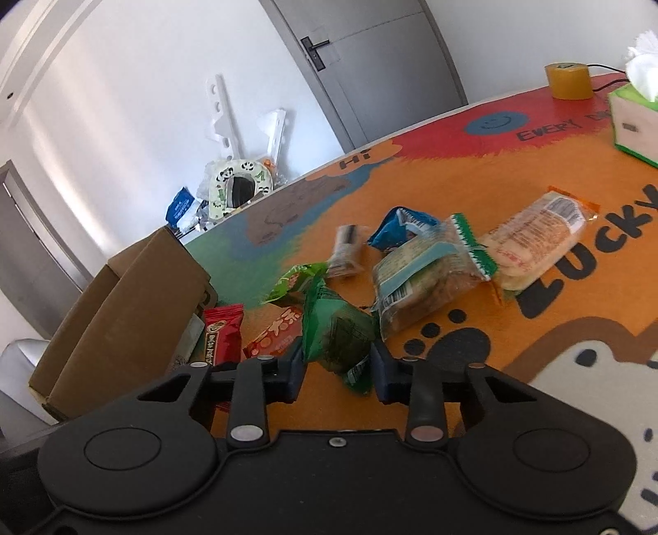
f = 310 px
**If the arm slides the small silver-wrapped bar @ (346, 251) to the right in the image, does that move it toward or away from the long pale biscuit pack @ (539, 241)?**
Toward

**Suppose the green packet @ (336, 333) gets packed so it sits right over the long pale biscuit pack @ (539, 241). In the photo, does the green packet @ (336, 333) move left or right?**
Right

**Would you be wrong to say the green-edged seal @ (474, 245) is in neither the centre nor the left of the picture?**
No

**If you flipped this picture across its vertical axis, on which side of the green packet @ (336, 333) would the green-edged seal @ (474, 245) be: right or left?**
Left

